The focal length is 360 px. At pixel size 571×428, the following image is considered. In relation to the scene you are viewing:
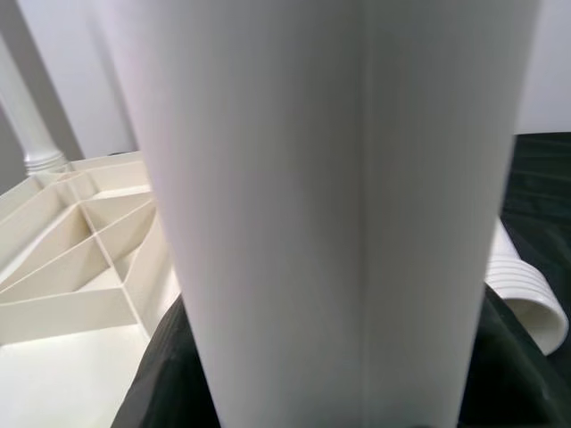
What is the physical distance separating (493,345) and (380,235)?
0.104ft

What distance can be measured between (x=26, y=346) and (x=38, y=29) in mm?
477

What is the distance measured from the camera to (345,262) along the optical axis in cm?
5.5

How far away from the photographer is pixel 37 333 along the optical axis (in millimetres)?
214

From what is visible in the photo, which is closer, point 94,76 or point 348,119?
point 348,119

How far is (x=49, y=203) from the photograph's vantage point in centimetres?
34.3

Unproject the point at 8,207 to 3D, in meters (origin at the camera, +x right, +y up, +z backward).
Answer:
(-0.259, 0.001, -0.336)

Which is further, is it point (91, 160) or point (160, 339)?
point (91, 160)

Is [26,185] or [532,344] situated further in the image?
[26,185]

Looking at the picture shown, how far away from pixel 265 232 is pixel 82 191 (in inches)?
15.02

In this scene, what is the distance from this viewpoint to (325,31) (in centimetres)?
4.3

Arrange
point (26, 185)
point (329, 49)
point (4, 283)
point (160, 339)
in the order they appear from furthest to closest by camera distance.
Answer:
point (26, 185) → point (4, 283) → point (160, 339) → point (329, 49)

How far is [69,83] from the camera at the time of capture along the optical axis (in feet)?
1.719

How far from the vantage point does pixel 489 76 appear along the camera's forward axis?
4.8cm

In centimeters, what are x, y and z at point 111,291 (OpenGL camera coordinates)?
(-10.3, -4.9, -21.1)

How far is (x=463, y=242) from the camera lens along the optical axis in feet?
0.189

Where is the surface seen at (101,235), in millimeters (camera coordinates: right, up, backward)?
(-140, -21, -273)

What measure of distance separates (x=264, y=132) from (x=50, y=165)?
17.24 inches

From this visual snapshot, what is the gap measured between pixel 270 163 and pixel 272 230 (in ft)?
0.034

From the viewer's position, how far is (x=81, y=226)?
318 mm

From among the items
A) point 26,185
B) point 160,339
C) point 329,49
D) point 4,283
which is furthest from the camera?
point 26,185

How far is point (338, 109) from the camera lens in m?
0.047

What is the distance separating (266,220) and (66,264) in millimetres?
253
